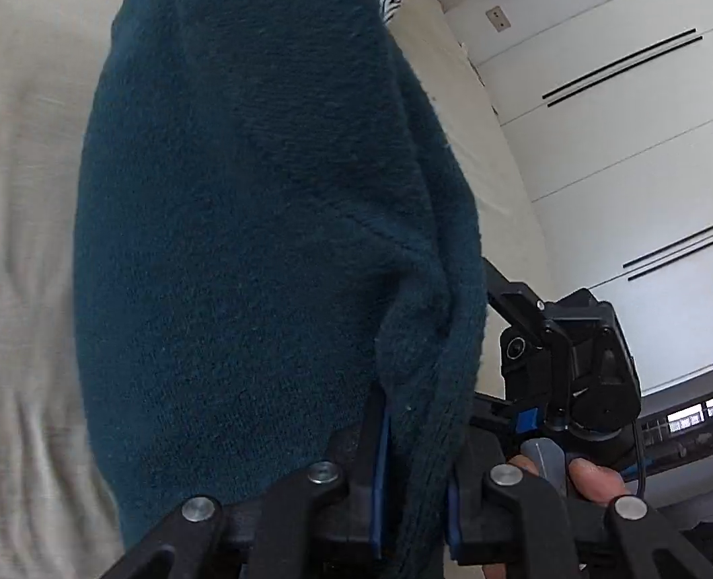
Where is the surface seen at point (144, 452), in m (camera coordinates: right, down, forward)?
(-0.078, 0.058, 0.126)

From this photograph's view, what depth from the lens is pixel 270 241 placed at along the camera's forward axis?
0.382 ft

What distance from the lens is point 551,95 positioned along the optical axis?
1755 millimetres

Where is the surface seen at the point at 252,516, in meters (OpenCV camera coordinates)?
(-0.022, 0.045, 0.071)

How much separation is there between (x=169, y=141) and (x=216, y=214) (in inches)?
1.29

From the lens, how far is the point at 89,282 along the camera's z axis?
0.442 feet

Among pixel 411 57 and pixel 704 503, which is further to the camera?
pixel 704 503

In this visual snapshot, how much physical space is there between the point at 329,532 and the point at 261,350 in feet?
0.206

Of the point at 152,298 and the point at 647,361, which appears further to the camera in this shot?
the point at 647,361

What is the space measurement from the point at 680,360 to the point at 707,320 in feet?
0.672

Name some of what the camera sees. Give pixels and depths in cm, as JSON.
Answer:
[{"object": "white wardrobe doors", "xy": [679, 144], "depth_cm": 132.3}, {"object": "dark teal knitted sweater", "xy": [249, 198], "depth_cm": 11.6}]

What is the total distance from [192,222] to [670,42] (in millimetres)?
2341

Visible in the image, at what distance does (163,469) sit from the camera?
0.124 m

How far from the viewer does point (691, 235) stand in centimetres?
128.2

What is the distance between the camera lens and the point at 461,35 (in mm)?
1868

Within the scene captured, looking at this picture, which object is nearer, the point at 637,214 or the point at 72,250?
the point at 72,250

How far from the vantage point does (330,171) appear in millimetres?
105

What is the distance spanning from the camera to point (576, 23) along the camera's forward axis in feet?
5.460
